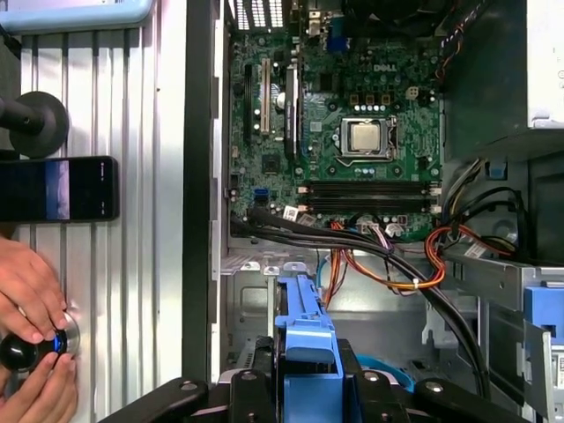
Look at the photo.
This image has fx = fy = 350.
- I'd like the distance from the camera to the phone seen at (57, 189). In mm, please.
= 422
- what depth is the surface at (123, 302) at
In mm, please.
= 433
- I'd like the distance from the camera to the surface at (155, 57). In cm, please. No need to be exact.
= 43
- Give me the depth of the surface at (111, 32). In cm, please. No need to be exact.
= 43
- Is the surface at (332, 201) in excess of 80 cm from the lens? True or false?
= false
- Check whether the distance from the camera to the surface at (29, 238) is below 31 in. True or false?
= true
